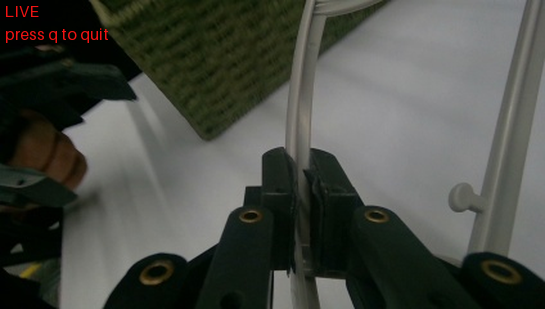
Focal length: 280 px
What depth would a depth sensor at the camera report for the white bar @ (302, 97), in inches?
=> approximately 3.9in
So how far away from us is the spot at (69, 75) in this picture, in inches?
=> approximately 7.6in
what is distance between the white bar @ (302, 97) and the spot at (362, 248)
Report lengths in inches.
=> approximately 2.2in
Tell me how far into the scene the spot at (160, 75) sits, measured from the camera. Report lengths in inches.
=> approximately 8.2in
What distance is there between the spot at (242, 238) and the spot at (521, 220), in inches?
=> approximately 5.5in
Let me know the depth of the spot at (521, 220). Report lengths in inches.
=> approximately 5.0in
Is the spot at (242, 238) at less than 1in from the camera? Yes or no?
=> no
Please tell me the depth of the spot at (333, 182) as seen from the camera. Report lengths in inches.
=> approximately 3.1in
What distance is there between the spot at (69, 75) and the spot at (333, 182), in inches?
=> approximately 8.1in
